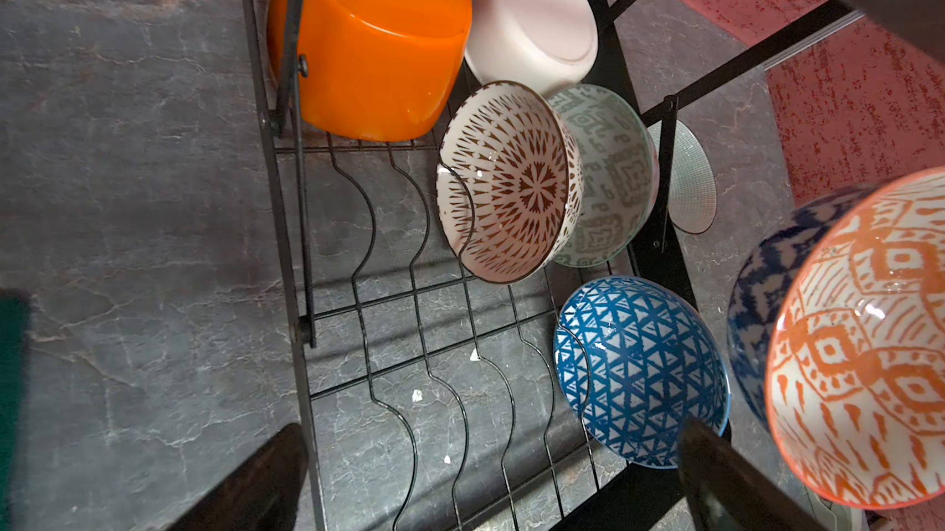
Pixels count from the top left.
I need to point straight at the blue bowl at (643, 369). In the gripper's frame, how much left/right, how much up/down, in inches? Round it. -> Shift 5 in right and 5 in down.
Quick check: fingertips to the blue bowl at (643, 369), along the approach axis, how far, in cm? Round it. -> Still 14 cm.
